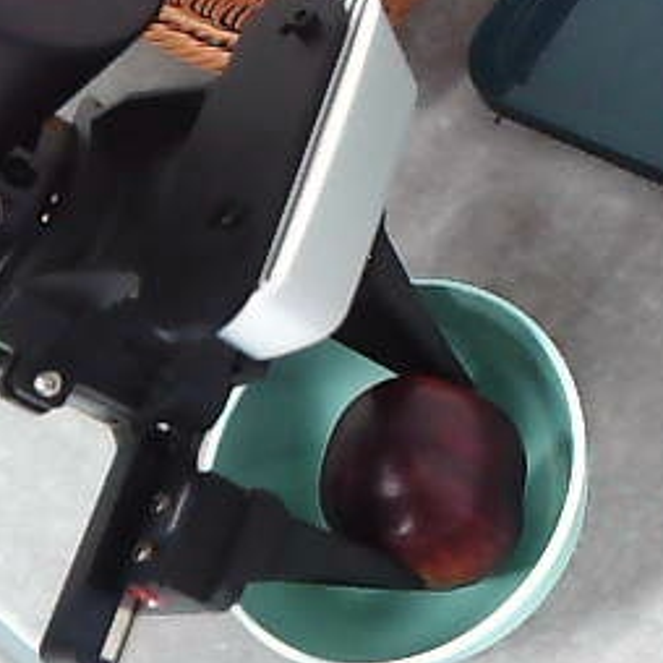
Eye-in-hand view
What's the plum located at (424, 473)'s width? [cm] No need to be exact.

6 cm

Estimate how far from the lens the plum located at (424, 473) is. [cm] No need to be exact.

31 cm

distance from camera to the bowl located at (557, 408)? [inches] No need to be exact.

13 in

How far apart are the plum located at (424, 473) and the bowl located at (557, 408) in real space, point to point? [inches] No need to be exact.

2 in

